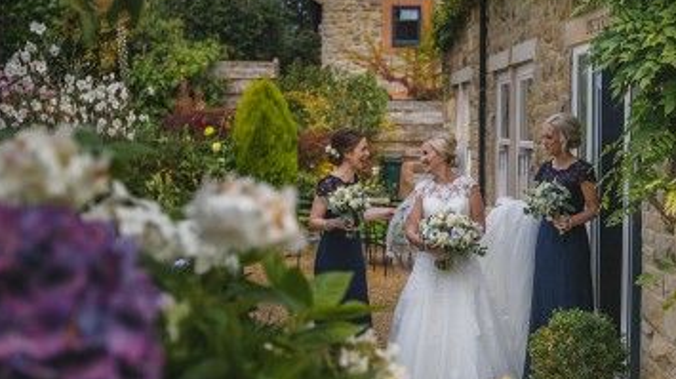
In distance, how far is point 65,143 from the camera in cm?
114

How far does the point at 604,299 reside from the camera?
6.96 metres

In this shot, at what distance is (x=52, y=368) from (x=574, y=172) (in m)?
5.70

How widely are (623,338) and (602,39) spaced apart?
241cm

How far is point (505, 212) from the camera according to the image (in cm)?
740

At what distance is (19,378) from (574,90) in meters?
6.46

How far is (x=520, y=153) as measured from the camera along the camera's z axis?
902 centimetres

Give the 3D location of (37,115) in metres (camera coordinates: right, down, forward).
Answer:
(-2.19, -0.54, 7.57)

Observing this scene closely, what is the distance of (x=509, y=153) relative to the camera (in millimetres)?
9355

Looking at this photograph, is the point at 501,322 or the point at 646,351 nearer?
the point at 646,351

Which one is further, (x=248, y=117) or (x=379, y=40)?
(x=379, y=40)

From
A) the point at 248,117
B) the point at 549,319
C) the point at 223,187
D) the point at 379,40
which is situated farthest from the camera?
the point at 379,40

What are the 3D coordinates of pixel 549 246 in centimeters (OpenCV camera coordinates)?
(141, 38, 651)

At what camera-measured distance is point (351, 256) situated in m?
7.08

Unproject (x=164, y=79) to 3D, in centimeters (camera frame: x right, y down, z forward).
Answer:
(-269, -172, 1597)

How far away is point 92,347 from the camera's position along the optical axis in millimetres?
943

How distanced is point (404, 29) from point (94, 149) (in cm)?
2450

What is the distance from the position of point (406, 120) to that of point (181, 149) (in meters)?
6.20

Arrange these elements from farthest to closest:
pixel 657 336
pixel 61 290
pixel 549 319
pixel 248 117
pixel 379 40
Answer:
pixel 379 40 → pixel 248 117 → pixel 549 319 → pixel 657 336 → pixel 61 290

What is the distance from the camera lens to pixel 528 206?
6.35 m

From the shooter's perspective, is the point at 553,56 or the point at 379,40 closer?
the point at 553,56

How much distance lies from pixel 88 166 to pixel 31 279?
0.76 feet

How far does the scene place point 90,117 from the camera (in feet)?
26.9
